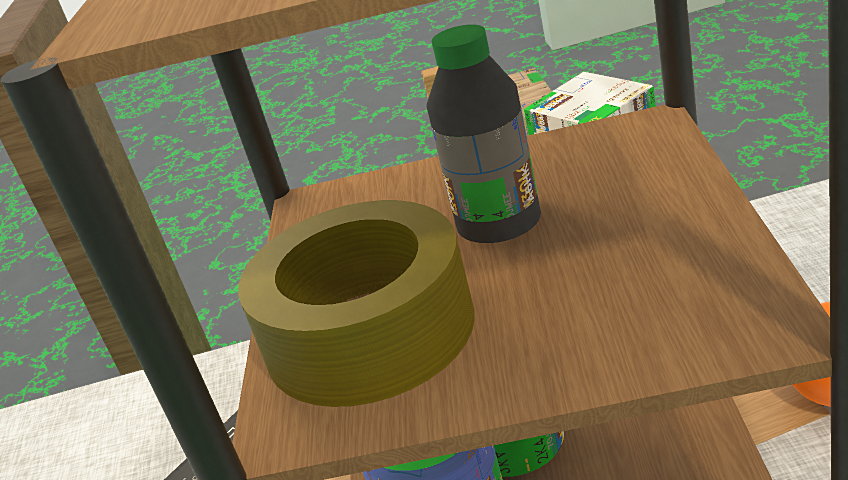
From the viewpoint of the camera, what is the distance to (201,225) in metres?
3.11

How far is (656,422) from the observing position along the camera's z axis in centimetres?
70.2

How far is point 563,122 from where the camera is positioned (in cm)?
71.8

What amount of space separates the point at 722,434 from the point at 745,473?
3.9 cm

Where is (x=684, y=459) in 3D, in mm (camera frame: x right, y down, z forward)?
(180, 152, 667)

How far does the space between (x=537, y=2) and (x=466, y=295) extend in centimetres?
383.7

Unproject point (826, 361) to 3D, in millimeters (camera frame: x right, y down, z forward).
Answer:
(177, 54, 424)

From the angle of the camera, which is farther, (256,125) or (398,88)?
(398,88)

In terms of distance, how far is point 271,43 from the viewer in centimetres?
450.3

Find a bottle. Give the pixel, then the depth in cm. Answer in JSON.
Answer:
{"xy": [481, 139], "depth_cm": 52.9}

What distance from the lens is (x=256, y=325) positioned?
1.542 ft

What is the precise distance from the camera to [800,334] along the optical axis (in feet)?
1.45

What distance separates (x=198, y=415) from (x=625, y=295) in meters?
0.22

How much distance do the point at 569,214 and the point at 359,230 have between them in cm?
13.0

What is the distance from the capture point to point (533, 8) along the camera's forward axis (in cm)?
410.2

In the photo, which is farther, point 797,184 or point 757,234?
point 797,184

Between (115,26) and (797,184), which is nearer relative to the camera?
(115,26)

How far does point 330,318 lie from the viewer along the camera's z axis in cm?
45.2
